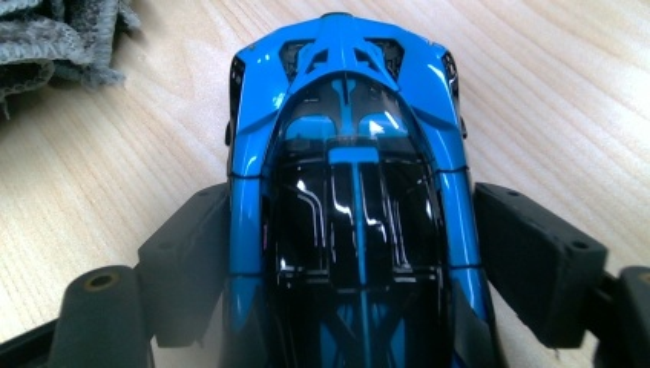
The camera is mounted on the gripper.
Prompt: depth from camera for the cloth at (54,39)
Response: About 10.2 cm from the camera.

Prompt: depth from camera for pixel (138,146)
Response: About 11.6 cm from the camera.

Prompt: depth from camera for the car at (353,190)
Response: About 7.1 cm from the camera.

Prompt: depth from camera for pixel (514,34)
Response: About 13.0 cm from the camera.

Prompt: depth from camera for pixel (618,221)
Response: About 10.6 cm from the camera.

